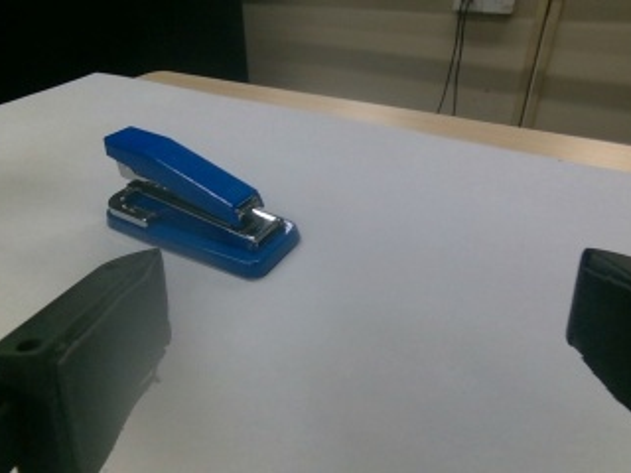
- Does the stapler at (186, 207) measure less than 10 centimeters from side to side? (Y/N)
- Y
